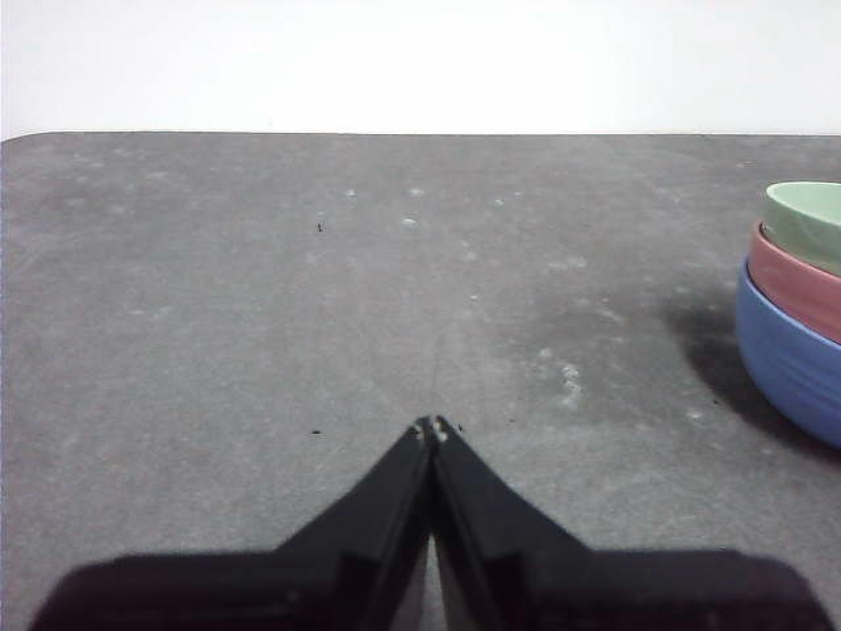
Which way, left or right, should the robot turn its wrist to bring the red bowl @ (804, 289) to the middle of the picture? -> Right
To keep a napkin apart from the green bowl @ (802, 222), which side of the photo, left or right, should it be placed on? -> Left
